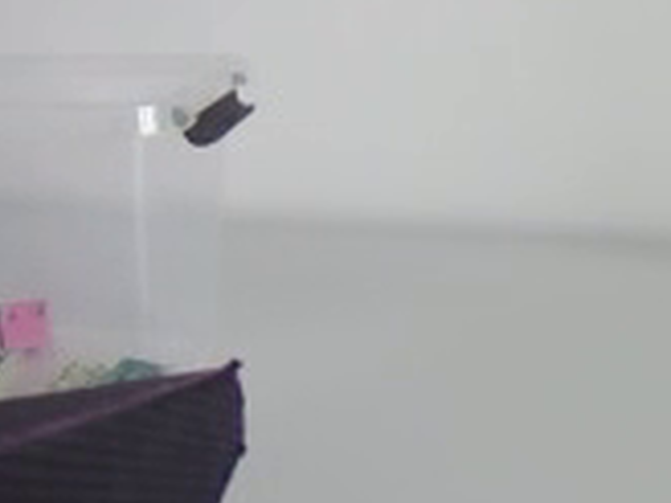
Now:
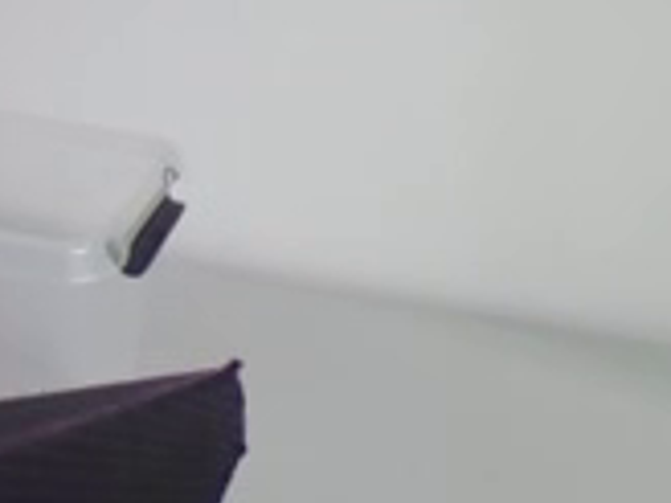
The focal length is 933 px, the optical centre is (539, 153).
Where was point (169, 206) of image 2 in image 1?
[236, 103]
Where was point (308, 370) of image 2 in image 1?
[395, 296]
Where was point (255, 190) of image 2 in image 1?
[329, 143]
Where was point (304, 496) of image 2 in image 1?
[395, 393]
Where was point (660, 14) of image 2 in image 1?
out of view
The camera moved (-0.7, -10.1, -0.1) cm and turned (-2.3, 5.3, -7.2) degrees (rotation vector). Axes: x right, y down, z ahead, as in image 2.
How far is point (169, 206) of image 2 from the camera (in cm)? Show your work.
Same point in image 1: (236, 103)
Lens distortion: too large to triangulate
Estimated depth ~ 48.7 cm
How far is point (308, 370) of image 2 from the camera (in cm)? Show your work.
Same point in image 1: (395, 296)
Lens distortion: too large to triangulate
Estimated depth ~ 66.6 cm
